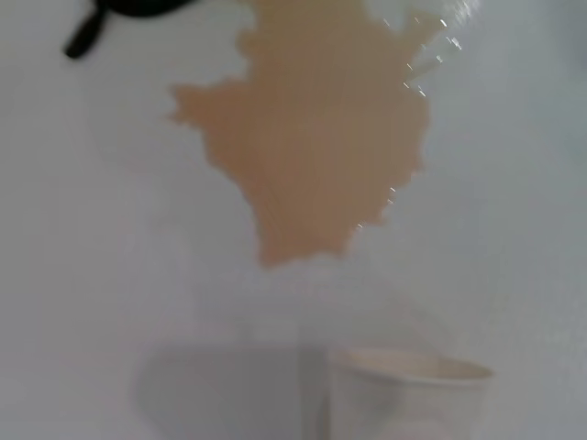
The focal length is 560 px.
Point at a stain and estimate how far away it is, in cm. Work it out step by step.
Location: (318, 133)
Endpoints: (176, 112), (419, 149)
Apparent size = √((419 - 176)² + (149 - 112)²) = 246 px
Physical size ≈ 15.5 cm
Depth = focal length × physical size / apparent size = 560 × 15.5 / 246 = 35.3 cm
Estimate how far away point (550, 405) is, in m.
0.28
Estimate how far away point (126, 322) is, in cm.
33.7
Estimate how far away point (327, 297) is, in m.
0.32
